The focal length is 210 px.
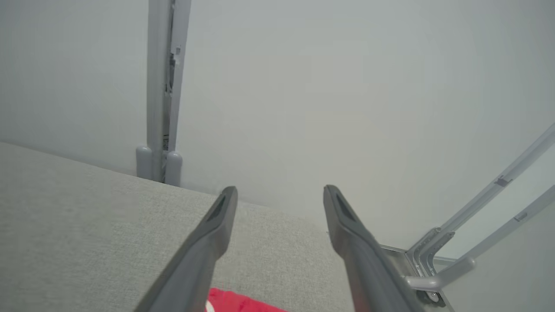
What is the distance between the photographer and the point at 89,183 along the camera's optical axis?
10.91 inches

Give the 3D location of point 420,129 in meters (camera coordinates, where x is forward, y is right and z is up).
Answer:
(0.553, 0.374, 0.065)

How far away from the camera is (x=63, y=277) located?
0.18m

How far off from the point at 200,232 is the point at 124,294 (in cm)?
18.2

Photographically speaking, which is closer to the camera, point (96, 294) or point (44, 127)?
point (96, 294)

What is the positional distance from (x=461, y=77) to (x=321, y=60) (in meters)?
0.33

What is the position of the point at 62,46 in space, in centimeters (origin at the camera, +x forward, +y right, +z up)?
(42.7, -45.0, 22.8)

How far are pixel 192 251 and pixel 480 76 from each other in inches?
26.76

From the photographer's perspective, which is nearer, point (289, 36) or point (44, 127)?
point (289, 36)

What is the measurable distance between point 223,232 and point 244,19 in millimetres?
463

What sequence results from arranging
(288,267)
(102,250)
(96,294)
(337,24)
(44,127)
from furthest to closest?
(44,127), (337,24), (288,267), (102,250), (96,294)

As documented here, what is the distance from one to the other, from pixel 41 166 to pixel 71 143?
35.4 cm

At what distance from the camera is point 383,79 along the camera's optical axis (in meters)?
0.49

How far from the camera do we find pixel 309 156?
1.967ft

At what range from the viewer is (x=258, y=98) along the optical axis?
51.2 cm

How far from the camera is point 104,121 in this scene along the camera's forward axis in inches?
20.51

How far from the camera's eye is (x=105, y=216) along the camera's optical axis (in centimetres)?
24.3

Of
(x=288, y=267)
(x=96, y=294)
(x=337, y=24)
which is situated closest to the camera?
(x=96, y=294)

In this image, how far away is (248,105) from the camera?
522 millimetres

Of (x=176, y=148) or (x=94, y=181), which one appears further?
(x=176, y=148)

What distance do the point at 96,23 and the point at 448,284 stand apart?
1125 millimetres

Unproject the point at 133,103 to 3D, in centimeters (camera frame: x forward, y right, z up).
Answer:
(50.4, -34.0, 12.2)

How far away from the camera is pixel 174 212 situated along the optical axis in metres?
0.28
